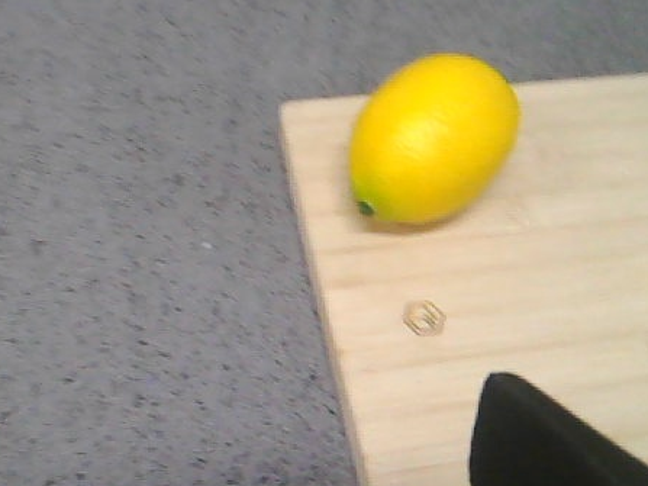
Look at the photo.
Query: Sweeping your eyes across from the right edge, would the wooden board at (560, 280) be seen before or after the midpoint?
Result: before
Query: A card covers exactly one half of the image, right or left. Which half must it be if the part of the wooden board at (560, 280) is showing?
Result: left
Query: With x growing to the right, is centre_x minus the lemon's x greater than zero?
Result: no
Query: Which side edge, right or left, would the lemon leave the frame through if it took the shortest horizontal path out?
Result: right
